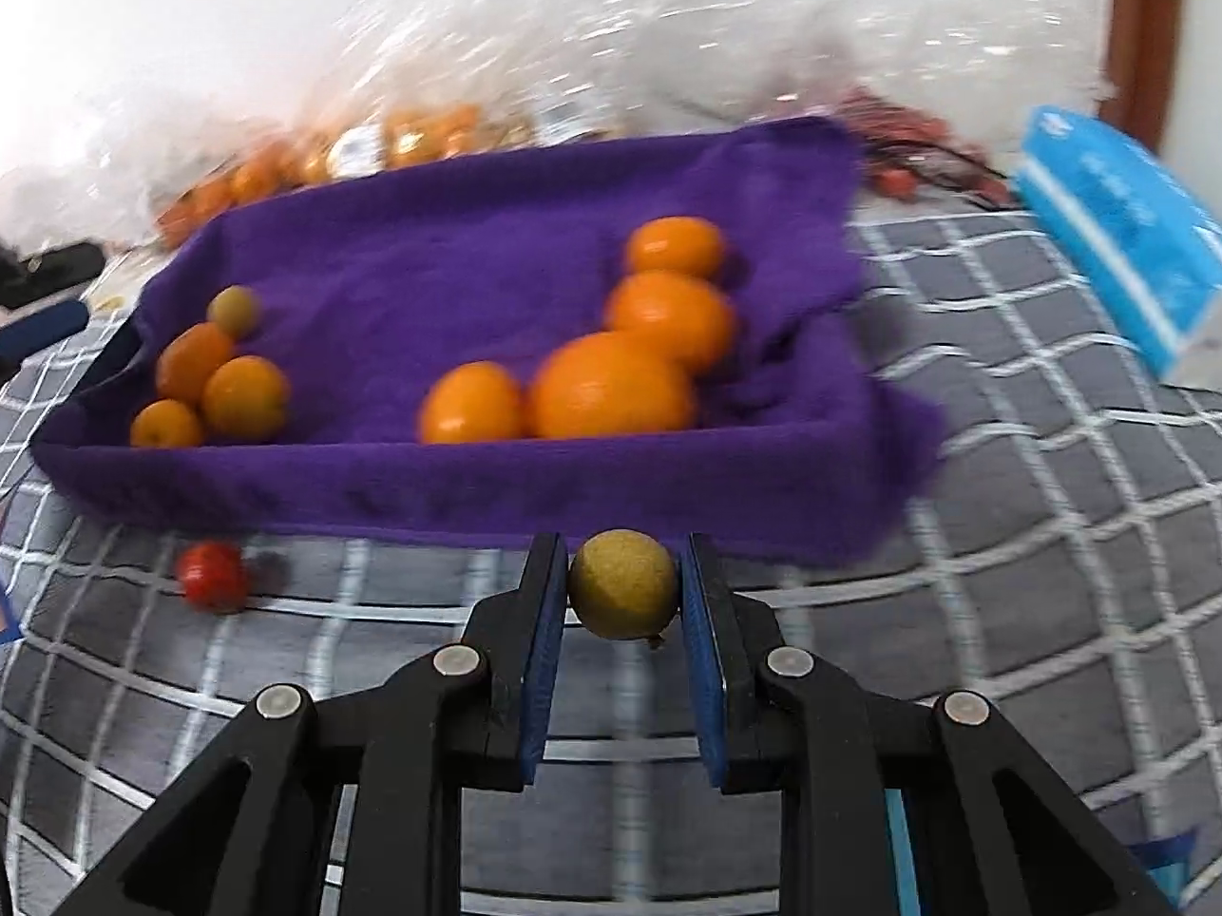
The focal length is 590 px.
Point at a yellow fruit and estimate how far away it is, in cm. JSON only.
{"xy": [624, 589], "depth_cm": 10.5}
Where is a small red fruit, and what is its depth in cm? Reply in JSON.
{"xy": [213, 581], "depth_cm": 14.0}
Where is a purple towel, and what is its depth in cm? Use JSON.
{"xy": [387, 280], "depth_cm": 26.8}
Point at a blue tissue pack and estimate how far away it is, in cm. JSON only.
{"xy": [1095, 165], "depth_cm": 19.1}
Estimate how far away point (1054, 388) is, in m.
0.17
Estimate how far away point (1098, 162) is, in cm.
18.9
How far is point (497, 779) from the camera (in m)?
0.06
